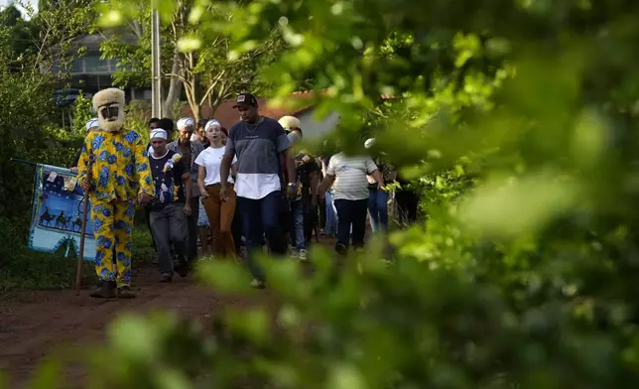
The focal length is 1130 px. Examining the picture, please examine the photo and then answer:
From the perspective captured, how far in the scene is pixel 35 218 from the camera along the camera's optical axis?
11867 mm

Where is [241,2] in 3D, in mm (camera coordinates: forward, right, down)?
(2422, -166, -410)

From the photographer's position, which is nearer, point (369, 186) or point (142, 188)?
point (142, 188)

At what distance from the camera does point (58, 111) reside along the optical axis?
1519 cm

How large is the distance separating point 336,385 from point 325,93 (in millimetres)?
1089

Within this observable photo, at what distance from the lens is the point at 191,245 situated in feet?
43.5

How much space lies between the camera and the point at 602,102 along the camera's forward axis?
129 cm

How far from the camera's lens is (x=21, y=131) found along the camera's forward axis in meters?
12.7

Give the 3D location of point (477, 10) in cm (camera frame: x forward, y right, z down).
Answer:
(143, 20, -23)

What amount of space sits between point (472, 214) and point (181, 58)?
34.1 metres

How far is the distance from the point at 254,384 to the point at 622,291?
1.74 feet

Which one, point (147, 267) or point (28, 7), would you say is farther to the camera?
point (28, 7)

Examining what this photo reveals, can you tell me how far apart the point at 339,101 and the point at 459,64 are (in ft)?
0.83

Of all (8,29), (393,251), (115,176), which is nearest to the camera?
(393,251)

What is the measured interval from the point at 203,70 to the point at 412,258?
105ft

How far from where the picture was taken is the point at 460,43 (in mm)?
2055

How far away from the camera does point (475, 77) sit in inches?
87.0

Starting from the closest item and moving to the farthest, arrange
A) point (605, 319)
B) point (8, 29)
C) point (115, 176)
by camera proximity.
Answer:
1. point (605, 319)
2. point (115, 176)
3. point (8, 29)

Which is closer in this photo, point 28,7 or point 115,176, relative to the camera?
point 115,176

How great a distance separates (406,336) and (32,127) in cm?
1244

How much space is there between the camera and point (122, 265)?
33.4 feet

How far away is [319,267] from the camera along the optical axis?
1.51 m

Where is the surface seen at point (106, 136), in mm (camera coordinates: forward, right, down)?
(9797, -1837, -501)
